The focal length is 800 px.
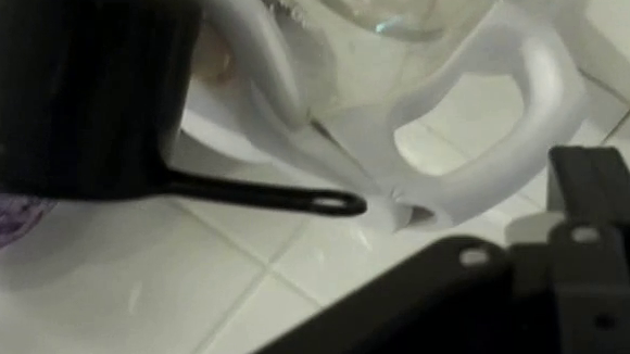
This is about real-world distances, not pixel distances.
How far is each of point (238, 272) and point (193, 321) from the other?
0.03 metres

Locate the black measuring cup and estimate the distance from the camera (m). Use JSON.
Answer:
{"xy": [51, 81], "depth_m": 0.222}

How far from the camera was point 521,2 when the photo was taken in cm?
32.8

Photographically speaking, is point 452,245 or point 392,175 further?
point 392,175

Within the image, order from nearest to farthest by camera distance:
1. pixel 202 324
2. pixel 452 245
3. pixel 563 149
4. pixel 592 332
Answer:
pixel 592 332 < pixel 452 245 < pixel 563 149 < pixel 202 324

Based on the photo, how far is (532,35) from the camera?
323mm

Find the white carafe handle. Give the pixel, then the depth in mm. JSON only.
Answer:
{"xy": [544, 104], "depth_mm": 312}

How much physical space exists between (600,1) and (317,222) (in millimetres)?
205

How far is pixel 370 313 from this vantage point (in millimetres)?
108

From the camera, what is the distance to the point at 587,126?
1.268ft

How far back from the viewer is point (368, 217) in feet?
0.94

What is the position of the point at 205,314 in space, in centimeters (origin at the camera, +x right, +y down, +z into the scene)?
(-5.3, 6.9, 42.8)

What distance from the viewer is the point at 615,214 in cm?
13.1

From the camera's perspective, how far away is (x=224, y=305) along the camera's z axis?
43.1 centimetres

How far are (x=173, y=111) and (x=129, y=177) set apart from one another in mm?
22

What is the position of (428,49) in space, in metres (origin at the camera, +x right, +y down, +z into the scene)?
(0.045, -0.051, 0.314)

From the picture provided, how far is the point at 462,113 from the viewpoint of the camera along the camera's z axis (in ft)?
1.44

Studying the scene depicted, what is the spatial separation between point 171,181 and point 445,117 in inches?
9.24

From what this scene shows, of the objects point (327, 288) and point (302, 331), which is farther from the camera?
point (327, 288)
